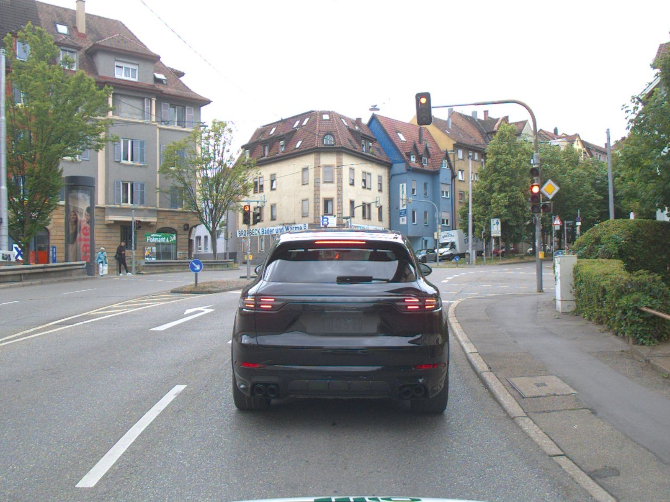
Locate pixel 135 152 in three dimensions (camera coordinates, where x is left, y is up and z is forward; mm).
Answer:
(15903, 7498, 53611)

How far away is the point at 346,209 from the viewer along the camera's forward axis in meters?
70.1

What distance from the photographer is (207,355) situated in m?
9.16

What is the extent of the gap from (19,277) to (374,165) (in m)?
53.2

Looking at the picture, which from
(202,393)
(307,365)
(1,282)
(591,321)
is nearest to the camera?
(307,365)

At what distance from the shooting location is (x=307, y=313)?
5.53 meters

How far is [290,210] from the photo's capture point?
7250cm

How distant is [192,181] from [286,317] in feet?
176

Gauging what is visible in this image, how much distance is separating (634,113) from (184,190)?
42017 millimetres

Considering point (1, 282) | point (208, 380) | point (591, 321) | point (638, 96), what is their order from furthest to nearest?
point (1, 282), point (638, 96), point (591, 321), point (208, 380)

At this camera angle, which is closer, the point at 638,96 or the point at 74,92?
the point at 638,96

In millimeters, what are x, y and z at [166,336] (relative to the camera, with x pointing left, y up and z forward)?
(2753, -1334, 11067)

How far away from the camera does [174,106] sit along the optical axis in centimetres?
5714

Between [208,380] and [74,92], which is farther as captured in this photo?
[74,92]

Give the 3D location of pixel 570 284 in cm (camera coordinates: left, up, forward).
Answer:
(-451, -62, 1295)

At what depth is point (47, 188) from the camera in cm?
2916

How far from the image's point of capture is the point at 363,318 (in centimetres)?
556

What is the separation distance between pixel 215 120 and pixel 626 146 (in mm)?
40668

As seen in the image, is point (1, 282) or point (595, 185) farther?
point (595, 185)

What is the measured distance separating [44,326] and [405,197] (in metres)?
53.1

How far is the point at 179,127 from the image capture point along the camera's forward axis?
2253 inches

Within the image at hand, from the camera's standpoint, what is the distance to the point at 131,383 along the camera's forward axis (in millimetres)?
7398

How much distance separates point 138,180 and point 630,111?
43.9 meters
